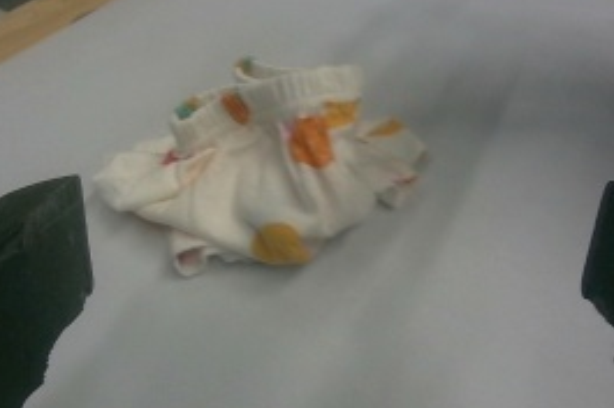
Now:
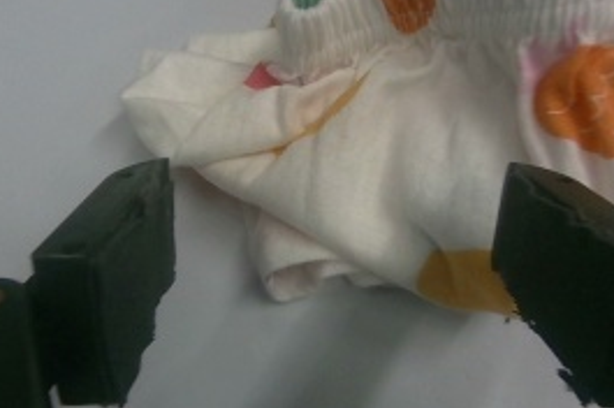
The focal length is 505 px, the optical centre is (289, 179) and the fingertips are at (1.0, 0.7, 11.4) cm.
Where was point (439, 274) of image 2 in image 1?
[260, 244]
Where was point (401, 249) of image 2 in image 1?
[240, 233]
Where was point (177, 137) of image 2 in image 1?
[122, 196]
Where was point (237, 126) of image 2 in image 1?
[154, 185]
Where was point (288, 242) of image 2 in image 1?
[183, 240]
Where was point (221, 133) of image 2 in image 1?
[146, 190]
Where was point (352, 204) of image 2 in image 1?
[214, 215]
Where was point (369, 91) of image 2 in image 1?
[219, 157]
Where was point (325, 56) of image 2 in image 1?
[201, 142]
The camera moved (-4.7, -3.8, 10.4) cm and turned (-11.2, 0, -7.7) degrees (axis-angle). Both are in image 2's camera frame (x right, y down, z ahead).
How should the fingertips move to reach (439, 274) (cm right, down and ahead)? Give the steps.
In image 1: (260, 244)
Lens distortion: small
Corrected for the turn = (260, 244) rotated by (11.2, 0, 7.7) degrees = (258, 141)
Shift in x = 258 - 439 = -181 px
Pixels from centre = 258 - 289 = -31 px
Depth = (focal length * move right - pixels from centre * move ahead) / shift = (505 * (-4.7) - (-31) * 10.4) / (-181) = (-2373.5 - (-322.4)) / (-181) = -2051.1 / (-181) = 11.3 cm
Right of the camera = (x - centre x) * depth / focal length = (439 - 289) * 11.3 / 505 = 3.4 cm
Down from the camera = (y - centre y) * depth / focal length = (274 - 179) * 11.3 / 505 = 2.1 cm
From the fingertips = (right, down, depth) - fingertips = (3.4, 2.1, 11.3) - (1.0, 0.7, 11.4) = (2.4, 1.4, -0.1) cm
Between the fingers? maybe
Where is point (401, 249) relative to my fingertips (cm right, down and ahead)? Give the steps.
In image 1: (240, 233)
Lens distortion: small
Corrected for the turn = (240, 233) rotated by (11.2, 0, 7.7) degrees = (240, 127)
Shift in x = 240 - 401 = -161 px
Pixels from centre = 240 - 289 = -49 px
Depth = (focal length * move right - pixels from centre * move ahead) / shift = (505 * (-4.7) - (-49) * 10.4) / (-161) = (-2373.5 - (-509.6)) / (-161) = -1863.9 / (-161) = 11.6 cm
Right of the camera = (x - centre x) * depth / focal length = (401 - 289) * 11.6 / 505 = 2.6 cm
Down from the camera = (y - centre y) * depth / focal length = (249 - 179) * 11.6 / 505 = 1.6 cm
From the fingertips = (right, down, depth) - fingertips = (2.6, 1.6, 11.6) - (1.0, 0.7, 11.4) = (1.6, 0.9, 0.2) cm
Between the fingers? yes
